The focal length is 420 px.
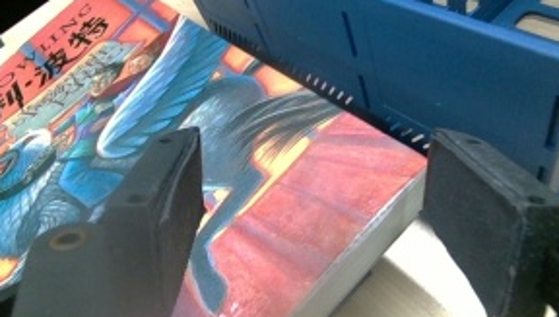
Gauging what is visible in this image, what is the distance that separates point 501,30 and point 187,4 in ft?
1.025

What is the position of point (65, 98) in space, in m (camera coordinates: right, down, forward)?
(-0.109, -0.031, 0.212)

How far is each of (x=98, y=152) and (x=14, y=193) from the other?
0.042m

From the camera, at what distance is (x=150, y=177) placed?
0.245 ft

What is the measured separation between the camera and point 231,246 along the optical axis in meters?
0.131

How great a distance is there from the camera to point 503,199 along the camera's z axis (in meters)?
0.074

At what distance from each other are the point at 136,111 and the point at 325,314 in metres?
0.117

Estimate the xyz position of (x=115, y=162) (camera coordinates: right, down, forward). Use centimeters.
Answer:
(-6.7, 0.1, 17.2)

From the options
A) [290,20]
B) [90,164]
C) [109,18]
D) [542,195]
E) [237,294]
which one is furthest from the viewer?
[109,18]

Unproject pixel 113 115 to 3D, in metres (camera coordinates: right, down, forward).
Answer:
(-0.075, -0.020, 0.190)

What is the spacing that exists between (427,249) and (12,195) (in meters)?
0.182

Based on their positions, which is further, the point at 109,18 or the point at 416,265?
the point at 109,18

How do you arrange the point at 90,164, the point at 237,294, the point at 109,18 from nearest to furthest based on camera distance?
the point at 237,294 < the point at 90,164 < the point at 109,18

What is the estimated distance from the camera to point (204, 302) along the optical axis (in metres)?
0.123

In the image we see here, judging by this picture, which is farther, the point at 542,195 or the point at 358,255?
the point at 358,255

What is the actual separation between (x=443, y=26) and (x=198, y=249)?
0.337 feet

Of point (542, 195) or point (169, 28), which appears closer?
point (542, 195)

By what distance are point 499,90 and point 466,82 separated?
0.037ft

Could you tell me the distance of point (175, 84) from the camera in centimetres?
18.7

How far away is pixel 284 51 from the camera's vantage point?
23.8cm

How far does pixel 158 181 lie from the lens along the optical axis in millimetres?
73

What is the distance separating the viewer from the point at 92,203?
16.4 centimetres

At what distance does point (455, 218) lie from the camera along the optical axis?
90mm
